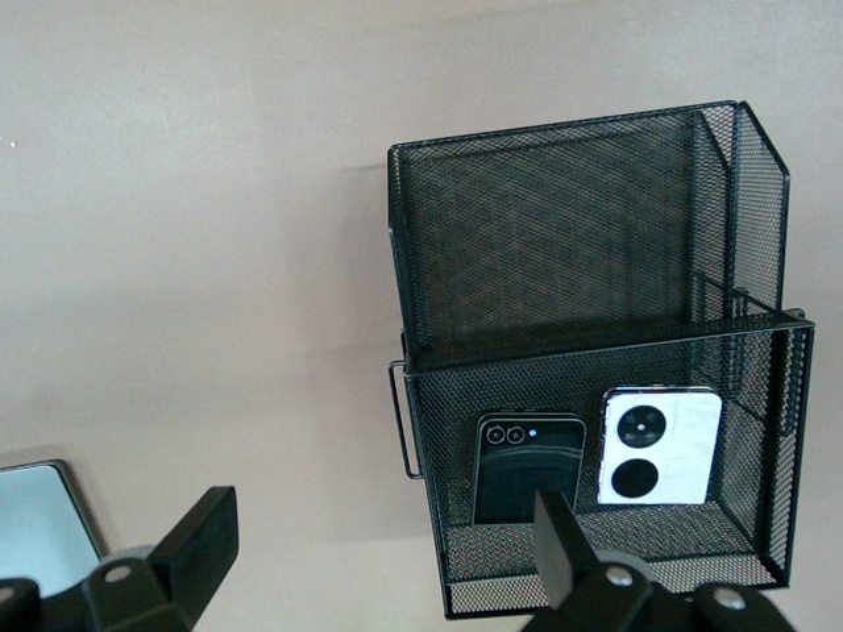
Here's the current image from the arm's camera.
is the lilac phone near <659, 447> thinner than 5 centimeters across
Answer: No
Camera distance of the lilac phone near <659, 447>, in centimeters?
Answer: It's about 33.9 centimeters away.
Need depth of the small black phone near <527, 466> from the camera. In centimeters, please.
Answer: Somewhere near 34.0 centimeters.
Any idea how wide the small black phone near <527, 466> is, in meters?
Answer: Best guess: 0.069 meters.
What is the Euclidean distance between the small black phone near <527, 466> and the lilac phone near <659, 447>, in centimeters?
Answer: Around 8.9 centimeters.
